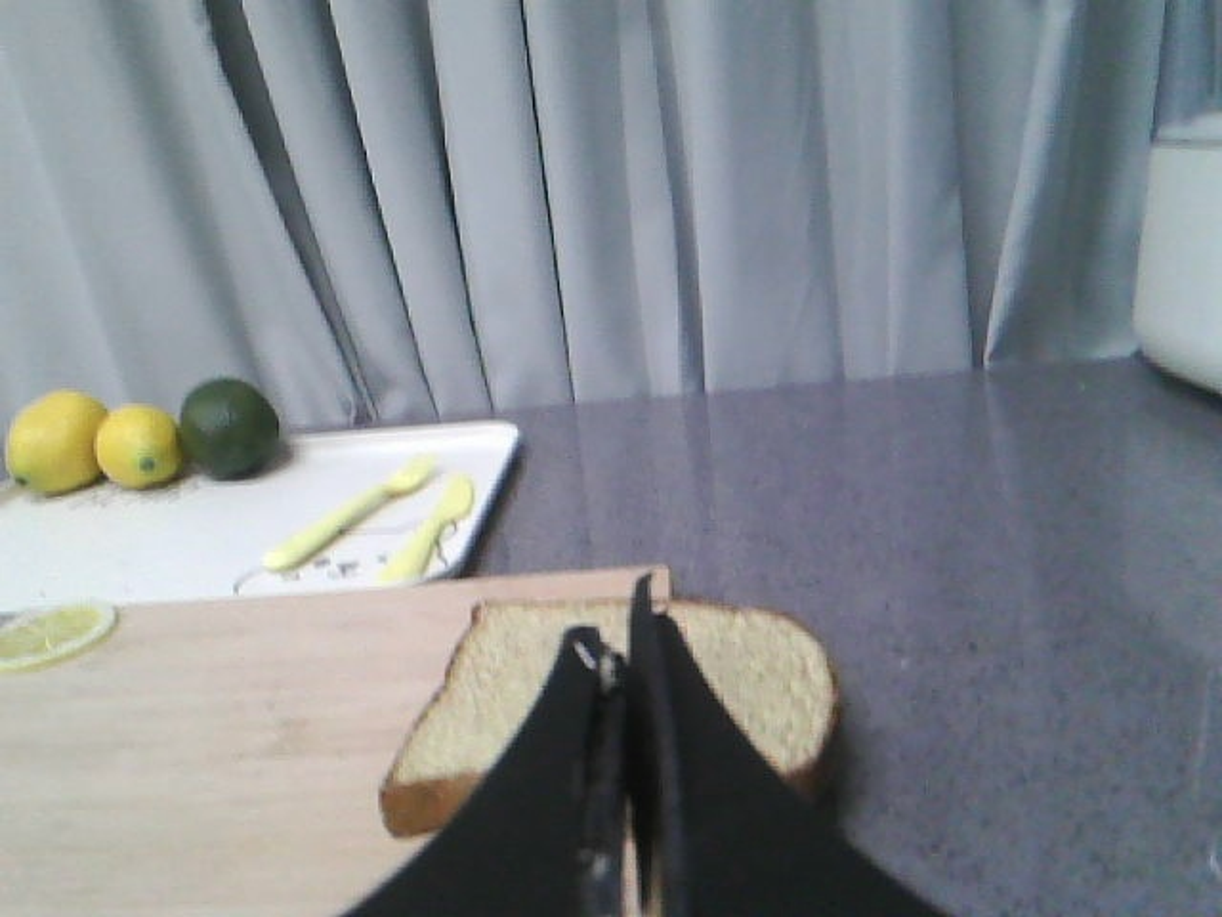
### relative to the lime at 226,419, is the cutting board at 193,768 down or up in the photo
Down.

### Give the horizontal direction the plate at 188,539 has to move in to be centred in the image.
Right.

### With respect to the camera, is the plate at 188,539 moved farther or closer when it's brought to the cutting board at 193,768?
Closer.

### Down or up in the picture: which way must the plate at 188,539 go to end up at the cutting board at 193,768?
Down.

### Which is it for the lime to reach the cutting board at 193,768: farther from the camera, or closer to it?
Closer.

